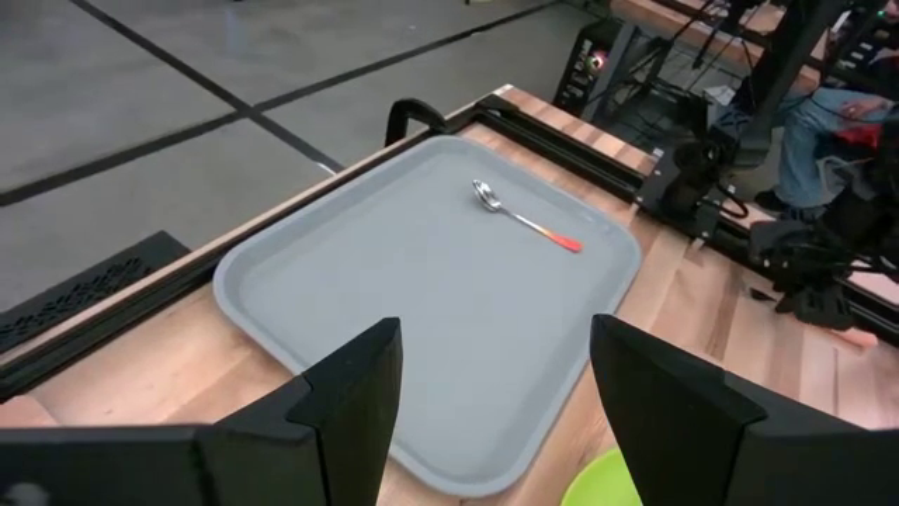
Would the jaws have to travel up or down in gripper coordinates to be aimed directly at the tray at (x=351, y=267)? It's down in the gripper's frame.
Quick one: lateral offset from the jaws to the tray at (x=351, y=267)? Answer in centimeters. Best guess: 12.9 cm to the left.
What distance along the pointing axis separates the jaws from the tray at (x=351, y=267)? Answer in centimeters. 39.2 cm ahead.
